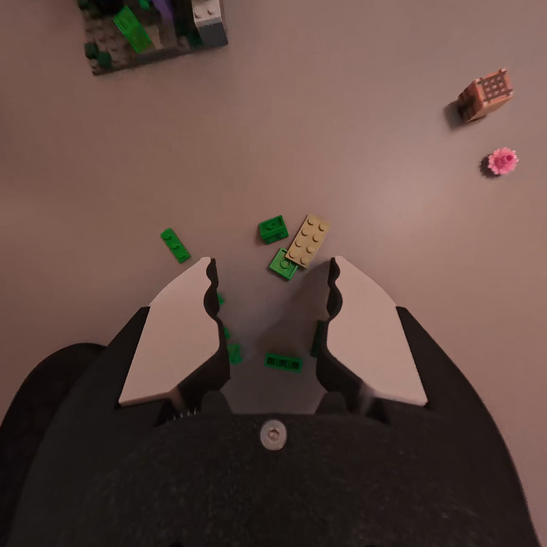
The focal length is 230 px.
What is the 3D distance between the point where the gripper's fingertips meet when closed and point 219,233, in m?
0.043

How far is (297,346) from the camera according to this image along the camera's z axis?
0.153 m

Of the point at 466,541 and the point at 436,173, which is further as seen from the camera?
the point at 436,173

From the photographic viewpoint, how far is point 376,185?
0.144 m

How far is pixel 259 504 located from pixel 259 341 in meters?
0.115

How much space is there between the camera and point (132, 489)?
0.138 feet

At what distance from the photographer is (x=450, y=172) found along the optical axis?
0.458 feet

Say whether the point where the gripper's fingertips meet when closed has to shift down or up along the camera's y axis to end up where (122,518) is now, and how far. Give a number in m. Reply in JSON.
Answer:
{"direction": "down", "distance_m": 0.050}

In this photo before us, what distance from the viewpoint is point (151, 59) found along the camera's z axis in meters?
0.154

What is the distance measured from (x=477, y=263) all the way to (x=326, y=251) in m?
0.091

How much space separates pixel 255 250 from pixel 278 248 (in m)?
0.016

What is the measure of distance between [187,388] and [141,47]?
0.674 feet

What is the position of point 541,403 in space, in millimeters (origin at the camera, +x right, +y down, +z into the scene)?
(162, 79, 139)

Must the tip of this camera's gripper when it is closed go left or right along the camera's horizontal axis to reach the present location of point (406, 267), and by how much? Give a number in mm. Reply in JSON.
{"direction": "right", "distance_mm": 84}

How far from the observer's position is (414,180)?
5.58 inches

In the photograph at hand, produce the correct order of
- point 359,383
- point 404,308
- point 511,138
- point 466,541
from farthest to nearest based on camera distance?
point 511,138 → point 404,308 → point 359,383 → point 466,541

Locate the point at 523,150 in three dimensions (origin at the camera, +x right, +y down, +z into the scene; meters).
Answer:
(0.147, -0.072, 0.135)

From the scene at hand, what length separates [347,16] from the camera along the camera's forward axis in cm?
14.2

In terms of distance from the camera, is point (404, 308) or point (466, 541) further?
point (404, 308)

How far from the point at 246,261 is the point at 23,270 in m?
0.169

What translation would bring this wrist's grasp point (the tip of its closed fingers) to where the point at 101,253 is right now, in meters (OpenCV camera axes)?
(-0.124, -0.005, 0.021)

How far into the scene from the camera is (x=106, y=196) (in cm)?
16.3

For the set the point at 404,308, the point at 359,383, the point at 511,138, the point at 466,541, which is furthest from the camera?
the point at 511,138

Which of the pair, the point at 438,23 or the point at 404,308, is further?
the point at 438,23

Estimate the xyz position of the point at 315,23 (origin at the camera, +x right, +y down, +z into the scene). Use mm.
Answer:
(27, -157, 144)

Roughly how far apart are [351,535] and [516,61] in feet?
0.756

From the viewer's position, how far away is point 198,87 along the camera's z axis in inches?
6.04
